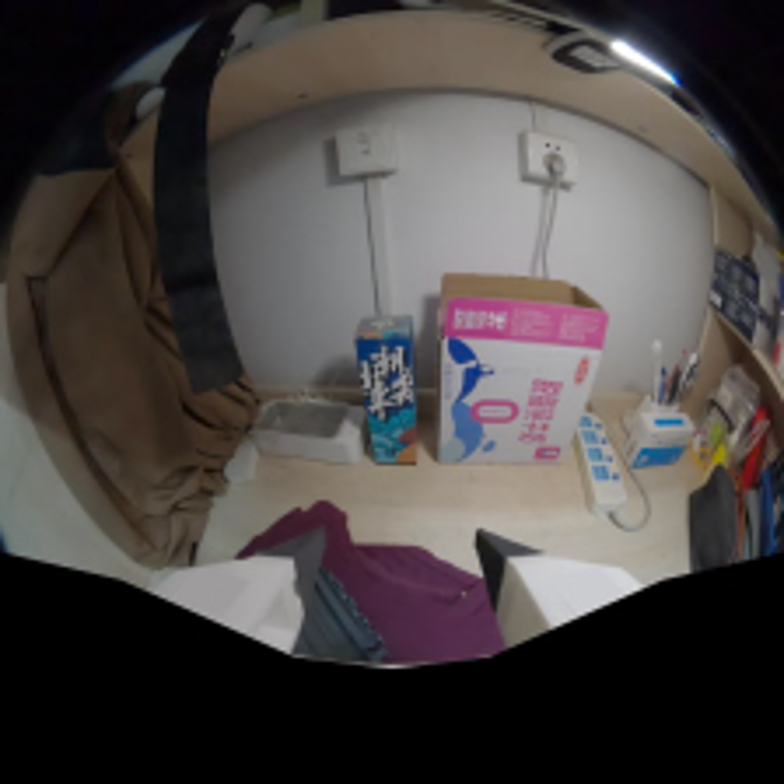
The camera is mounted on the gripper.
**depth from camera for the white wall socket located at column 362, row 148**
about 35.4 cm

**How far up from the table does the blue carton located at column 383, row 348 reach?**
about 23.3 cm

